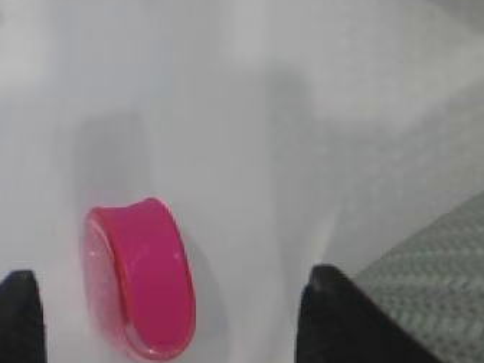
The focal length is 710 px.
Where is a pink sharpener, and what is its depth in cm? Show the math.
Location: (136, 264)
Edges: (126, 206), (151, 360)
Size in pixels = √((151 - 126)² + (360 - 206)²) = 156 px
True size ≈ 3.8 cm
Depth = focal length × true size / size in pixels = 710 × 3.8 / 156 = 17.3 cm
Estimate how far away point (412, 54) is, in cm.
24.1
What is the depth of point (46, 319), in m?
0.190
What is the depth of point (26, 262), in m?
0.190
